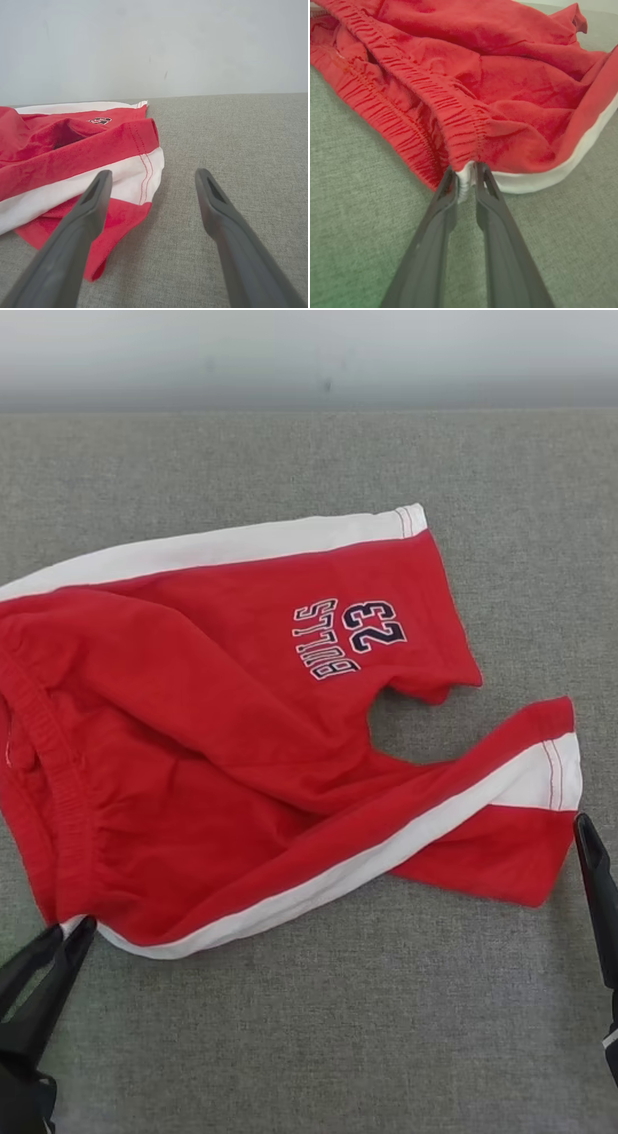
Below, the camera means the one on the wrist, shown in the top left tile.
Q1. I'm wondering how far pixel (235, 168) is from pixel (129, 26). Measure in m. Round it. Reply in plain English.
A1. A string stretched from pixel (129, 26) to pixel (235, 168) would measure 0.43 m.

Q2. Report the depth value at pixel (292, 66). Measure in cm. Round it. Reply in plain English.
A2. Pixel (292, 66) is at a depth of 43 cm.

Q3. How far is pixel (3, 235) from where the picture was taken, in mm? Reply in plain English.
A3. The distance between the lens and pixel (3, 235) is 170 mm.

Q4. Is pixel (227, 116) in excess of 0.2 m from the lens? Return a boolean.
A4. True

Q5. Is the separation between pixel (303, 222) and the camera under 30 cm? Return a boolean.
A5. True

